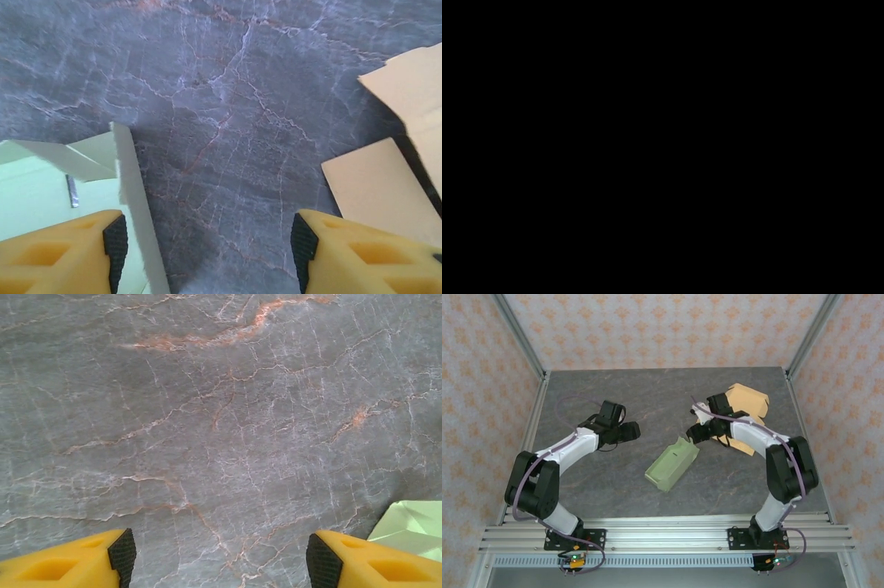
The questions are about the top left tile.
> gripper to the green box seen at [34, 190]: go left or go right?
left
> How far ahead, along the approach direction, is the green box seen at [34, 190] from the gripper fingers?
around 68 mm
